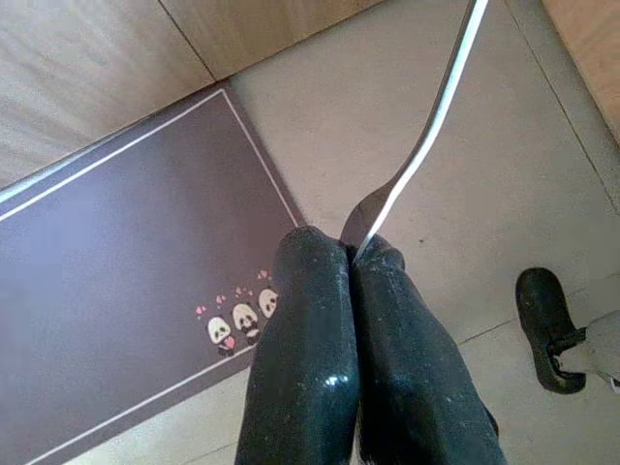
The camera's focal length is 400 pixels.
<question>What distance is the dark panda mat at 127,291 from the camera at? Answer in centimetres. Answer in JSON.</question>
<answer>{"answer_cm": 65.7}</answer>
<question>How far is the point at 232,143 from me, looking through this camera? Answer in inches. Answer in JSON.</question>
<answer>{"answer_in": 26.2}</answer>
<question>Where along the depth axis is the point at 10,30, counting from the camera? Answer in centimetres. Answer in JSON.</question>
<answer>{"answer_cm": 37.8}</answer>
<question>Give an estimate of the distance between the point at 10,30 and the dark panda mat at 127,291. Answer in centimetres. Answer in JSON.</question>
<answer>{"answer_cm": 40.6}</answer>
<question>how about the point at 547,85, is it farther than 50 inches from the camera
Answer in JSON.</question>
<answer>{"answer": false}</answer>
